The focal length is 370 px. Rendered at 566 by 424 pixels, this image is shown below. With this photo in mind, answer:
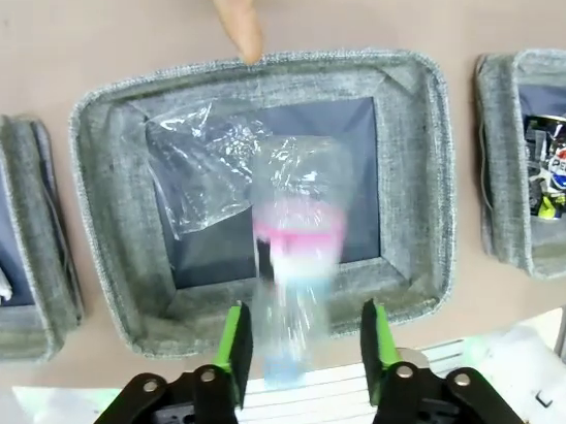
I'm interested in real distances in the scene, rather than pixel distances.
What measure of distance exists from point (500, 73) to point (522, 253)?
16.8 centimetres

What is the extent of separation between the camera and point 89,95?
0.757ft

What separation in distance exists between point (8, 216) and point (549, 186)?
0.571 metres

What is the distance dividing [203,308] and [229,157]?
0.148m

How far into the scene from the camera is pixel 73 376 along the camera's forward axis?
36.9 centimetres

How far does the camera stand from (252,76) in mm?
294

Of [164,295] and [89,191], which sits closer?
[89,191]

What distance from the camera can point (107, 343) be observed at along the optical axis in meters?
0.363

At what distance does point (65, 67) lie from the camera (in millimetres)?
301

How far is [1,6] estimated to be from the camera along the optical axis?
27.4 cm

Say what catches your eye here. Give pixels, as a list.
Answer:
- clear plastic bottle [296, 286]

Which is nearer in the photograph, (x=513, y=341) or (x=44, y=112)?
(x=44, y=112)

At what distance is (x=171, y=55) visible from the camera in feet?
1.017

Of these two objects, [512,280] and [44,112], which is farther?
[512,280]

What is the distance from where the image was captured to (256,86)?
31.0cm

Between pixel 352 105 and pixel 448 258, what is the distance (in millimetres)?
159

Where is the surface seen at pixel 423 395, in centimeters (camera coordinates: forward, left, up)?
(9.5, -4.1, -5.3)

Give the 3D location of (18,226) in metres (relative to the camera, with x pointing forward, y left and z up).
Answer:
(0.245, 0.210, -0.009)
